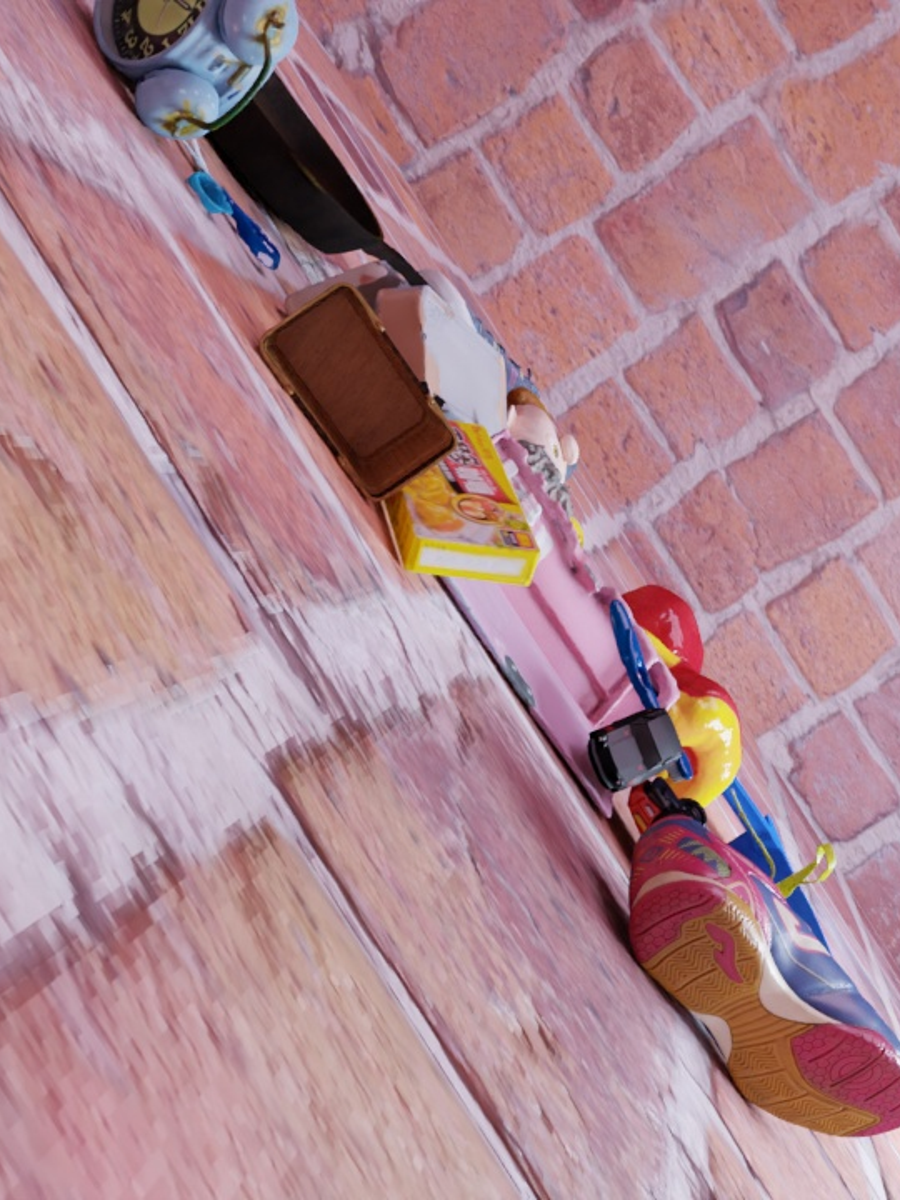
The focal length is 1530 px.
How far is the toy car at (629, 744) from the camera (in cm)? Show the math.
Opposite edges: (592, 768), (676, 731)
Actual size ~ 5.9 cm
Size in pixels = sqrt((676 - 592)**2 + (768 - 731)**2) = 92 px
Distance from the camera = focal length * actual size / size in pixels = 1530 * 5.9 / 92 = 98.1 cm
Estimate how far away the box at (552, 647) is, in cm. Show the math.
Opposite edges: (501, 438), (608, 812)
Actual size ~ 25.7 cm
Size in pixels = sqrt((608 - 501)**2 + (812 - 438)**2) = 389 px
Distance from the camera = focal length * actual size / size in pixels = 1530 * 25.7 / 389 = 101.1 cm
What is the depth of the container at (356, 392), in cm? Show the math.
Opposite edges: (299, 308), (416, 474)
Actual size ~ 11.4 cm
Size in pixels = sqrt((416 - 299)**2 + (474 - 308)**2) = 203 px
Distance from the camera = focal length * actual size / size in pixels = 1530 * 11.4 / 203 = 85.9 cm
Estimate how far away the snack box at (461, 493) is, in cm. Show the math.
Opposite edges: (461, 423), (462, 579)
Actual size ~ 9.3 cm
Size in pixels = sqrt((462 - 461)**2 + (579 - 423)**2) = 156 px
Distance from the camera = focal length * actual size / size in pixels = 1530 * 9.3 / 156 = 91.2 cm
